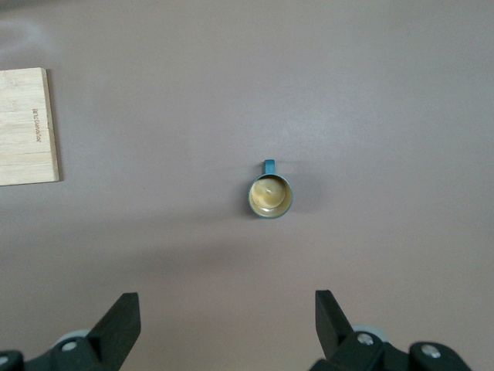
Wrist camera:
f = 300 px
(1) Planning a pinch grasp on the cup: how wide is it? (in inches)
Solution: 3.6 in
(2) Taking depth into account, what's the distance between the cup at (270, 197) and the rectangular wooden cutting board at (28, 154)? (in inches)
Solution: 20.3 in
